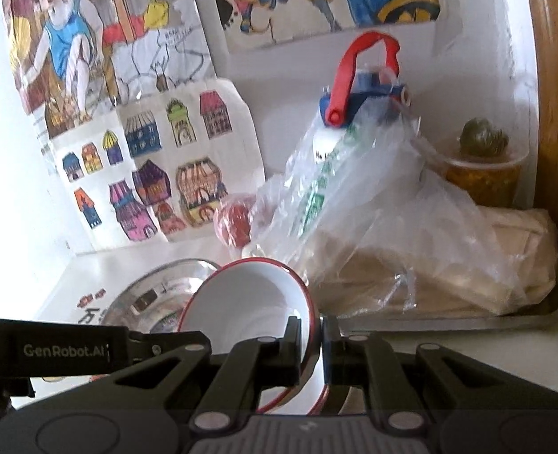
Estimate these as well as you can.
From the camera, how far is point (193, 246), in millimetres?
494 mm.
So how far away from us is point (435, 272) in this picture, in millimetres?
226 mm.
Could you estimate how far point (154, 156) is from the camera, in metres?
0.462 m.
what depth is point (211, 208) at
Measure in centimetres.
48.6 cm.
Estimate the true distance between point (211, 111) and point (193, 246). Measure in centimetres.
20.4 cm.
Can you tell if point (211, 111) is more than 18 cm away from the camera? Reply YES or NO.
YES.
